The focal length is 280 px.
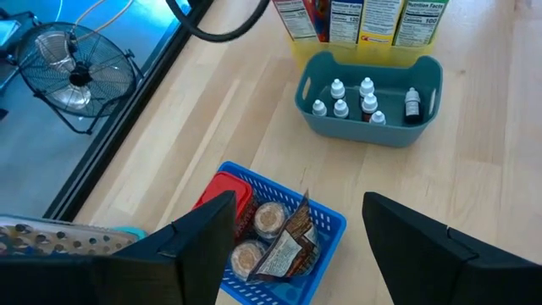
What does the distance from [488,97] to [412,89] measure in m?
0.09

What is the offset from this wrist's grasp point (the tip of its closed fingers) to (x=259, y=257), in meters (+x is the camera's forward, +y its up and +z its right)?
(0.152, -0.079, -0.024)

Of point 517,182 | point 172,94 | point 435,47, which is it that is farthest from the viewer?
point 172,94

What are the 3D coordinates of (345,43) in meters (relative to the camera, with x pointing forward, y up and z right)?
(0.351, 0.144, 0.093)

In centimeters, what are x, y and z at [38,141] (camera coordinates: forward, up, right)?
(189.3, 9.9, -164.2)

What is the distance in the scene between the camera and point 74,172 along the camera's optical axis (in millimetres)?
1661

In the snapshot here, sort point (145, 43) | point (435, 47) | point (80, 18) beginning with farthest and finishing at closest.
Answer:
point (80, 18), point (145, 43), point (435, 47)

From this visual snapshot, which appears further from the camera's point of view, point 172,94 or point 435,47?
point 172,94

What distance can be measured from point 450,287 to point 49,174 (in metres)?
2.20

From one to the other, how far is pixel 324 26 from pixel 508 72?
23.7cm

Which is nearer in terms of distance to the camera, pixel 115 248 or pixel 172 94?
pixel 115 248

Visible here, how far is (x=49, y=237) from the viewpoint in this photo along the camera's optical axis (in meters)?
0.25

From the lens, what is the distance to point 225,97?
0.45 metres

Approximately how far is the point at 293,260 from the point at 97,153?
369mm

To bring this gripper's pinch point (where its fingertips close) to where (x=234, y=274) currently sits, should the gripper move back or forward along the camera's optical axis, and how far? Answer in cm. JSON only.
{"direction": "forward", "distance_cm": 17.3}

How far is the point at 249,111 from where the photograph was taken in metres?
0.42

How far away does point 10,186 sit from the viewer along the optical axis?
1754 mm

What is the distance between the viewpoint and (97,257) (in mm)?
36

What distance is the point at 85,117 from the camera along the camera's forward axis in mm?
1661

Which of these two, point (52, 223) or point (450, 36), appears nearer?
point (52, 223)

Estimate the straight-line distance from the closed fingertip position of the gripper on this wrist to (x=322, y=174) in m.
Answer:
0.24

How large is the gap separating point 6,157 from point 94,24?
134.5 cm

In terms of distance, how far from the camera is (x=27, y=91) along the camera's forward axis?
7.259ft

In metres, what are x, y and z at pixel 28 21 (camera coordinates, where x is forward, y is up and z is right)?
(2.612, 1.283, -2.355)

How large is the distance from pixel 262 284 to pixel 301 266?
0.05 meters

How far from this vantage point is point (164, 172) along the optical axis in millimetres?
407

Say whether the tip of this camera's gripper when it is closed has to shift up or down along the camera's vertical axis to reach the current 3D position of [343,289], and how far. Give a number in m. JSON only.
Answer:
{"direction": "down", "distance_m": 0.119}
